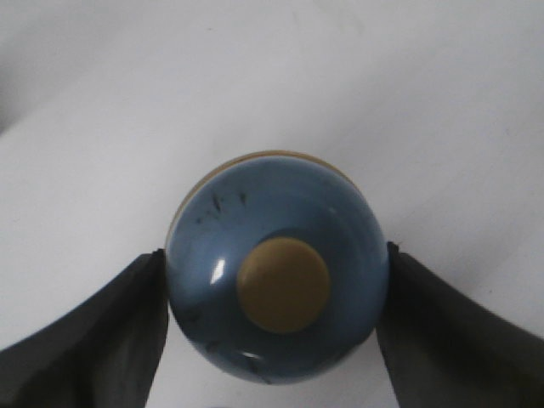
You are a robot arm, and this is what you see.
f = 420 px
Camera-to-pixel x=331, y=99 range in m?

0.213 m

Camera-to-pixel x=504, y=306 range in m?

0.207 m

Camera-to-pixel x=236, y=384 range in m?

0.196 m

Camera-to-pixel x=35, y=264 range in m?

0.197 m

